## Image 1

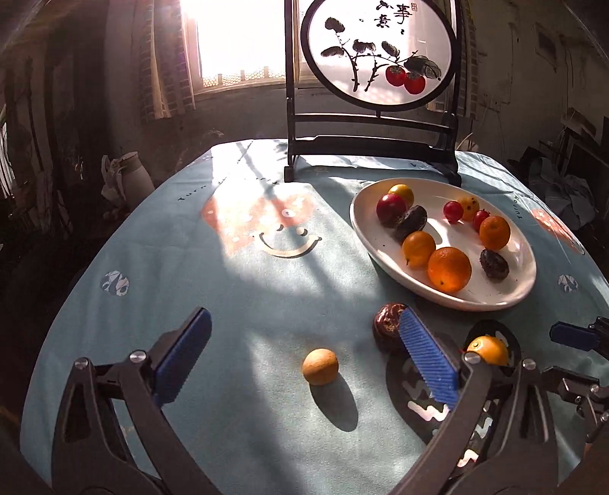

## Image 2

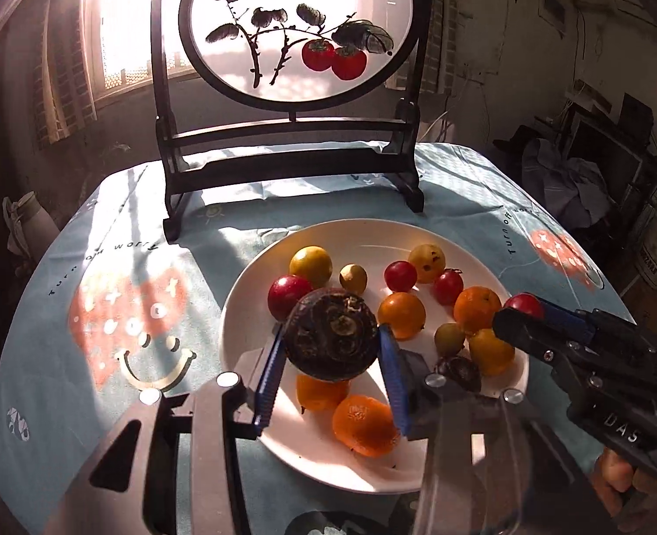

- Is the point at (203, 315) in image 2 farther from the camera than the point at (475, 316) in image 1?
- yes
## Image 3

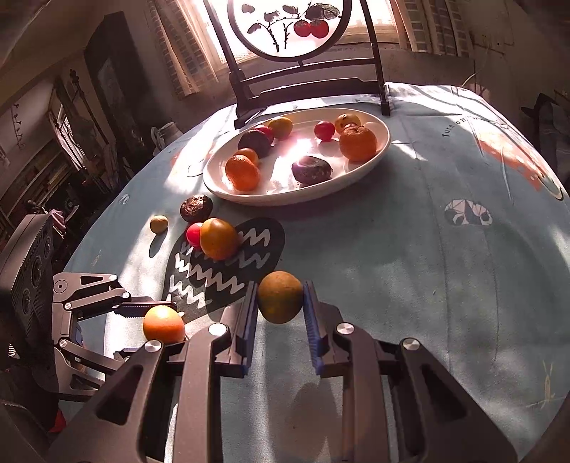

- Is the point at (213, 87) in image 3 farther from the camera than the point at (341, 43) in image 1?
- yes
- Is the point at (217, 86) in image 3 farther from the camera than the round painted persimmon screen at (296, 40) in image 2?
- yes
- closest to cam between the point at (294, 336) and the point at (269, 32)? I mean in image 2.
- the point at (294, 336)
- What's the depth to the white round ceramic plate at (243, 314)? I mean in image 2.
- about 207 mm
